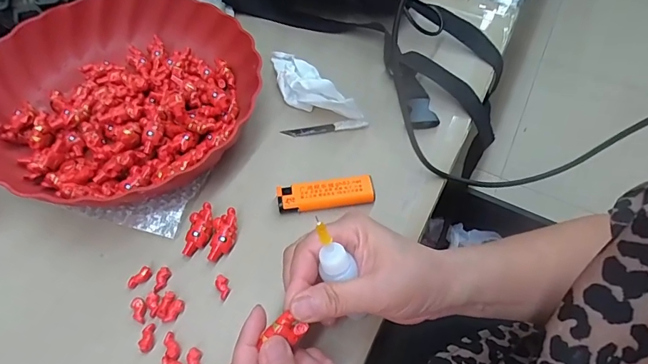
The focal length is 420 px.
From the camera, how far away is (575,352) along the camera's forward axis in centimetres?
22.4

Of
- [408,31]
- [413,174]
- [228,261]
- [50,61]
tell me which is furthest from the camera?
[408,31]

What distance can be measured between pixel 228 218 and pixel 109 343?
0.391 feet

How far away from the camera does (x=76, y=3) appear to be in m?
0.42

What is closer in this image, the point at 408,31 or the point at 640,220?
the point at 640,220

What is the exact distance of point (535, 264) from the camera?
303 millimetres

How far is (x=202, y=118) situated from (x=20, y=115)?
0.16 meters

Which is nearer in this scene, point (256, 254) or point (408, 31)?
point (256, 254)

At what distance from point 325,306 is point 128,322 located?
15.4 cm

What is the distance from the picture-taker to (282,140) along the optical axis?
15.69 inches

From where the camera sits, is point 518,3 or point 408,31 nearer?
point 408,31

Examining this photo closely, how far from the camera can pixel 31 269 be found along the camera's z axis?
329 mm

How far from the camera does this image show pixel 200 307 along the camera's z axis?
304 mm

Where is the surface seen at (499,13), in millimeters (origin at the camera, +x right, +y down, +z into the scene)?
(218, -209, 518)

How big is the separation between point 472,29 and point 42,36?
44.7 centimetres

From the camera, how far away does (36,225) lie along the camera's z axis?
34.8 centimetres

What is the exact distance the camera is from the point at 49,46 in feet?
1.36

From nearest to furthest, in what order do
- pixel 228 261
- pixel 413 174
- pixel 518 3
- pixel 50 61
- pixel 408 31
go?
pixel 228 261
pixel 413 174
pixel 50 61
pixel 408 31
pixel 518 3

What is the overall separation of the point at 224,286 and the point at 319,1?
337 millimetres

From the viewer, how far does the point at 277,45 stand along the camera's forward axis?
1.551ft

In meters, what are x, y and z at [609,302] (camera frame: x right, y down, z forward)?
(0.151, 0.064, 0.221)

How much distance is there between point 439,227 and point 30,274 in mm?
906

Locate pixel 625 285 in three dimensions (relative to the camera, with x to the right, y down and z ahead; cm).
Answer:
(15.7, 5.4, 21.8)
